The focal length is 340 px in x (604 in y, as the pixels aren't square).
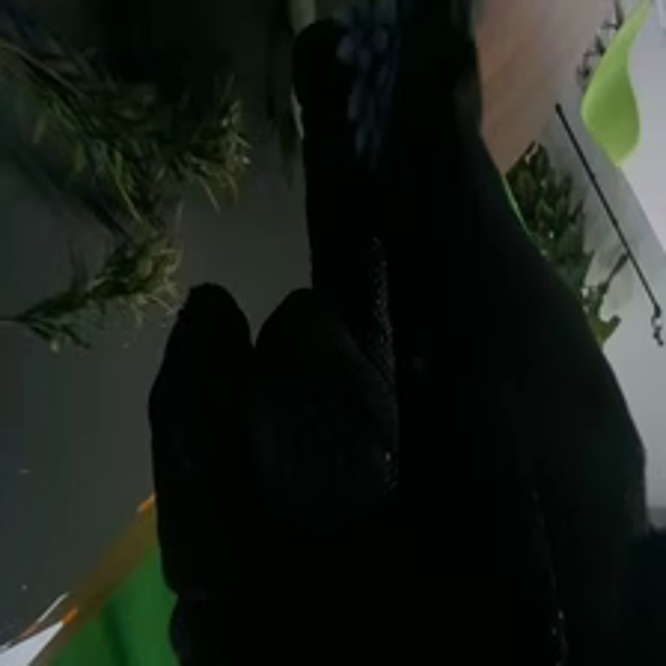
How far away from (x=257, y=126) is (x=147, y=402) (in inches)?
4.96

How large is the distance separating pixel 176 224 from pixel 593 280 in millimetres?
3193

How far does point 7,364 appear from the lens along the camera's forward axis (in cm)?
11.9

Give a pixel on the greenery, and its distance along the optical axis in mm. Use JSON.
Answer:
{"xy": [135, 135], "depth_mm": 91}

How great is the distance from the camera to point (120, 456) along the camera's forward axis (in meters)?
0.215

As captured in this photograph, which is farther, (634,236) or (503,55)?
(634,236)

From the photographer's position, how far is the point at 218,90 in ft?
0.358

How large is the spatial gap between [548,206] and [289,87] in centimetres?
291.7

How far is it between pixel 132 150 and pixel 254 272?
9.2 cm

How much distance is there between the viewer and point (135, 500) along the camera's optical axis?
27.6 centimetres

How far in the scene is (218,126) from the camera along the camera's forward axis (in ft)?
0.352

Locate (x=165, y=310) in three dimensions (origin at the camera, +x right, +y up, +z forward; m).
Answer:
(-0.081, 0.005, 0.159)

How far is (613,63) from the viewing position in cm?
222.2

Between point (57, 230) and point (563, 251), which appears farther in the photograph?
point (563, 251)

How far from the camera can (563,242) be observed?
2.480m

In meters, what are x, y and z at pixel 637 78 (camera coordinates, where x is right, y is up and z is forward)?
(2.089, 0.985, 2.315)

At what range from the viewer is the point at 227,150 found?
11.1 centimetres

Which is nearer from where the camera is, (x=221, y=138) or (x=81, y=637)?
(x=221, y=138)
